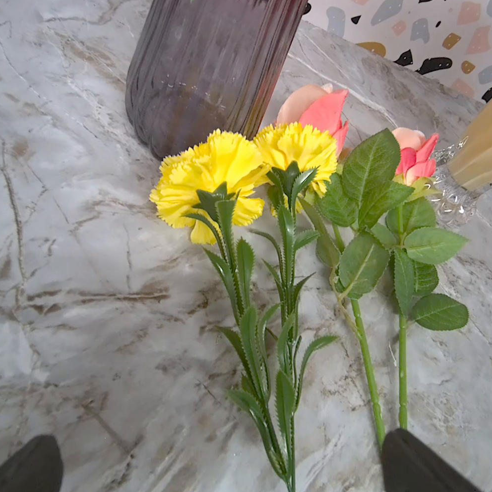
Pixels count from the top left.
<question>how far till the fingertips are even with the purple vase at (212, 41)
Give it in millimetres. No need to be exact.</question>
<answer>160 mm.</answer>
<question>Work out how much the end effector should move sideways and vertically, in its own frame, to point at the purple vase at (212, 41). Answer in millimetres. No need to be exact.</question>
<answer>Left: 4 mm, then up: 105 mm.</answer>
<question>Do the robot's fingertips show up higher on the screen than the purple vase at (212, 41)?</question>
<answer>No.</answer>
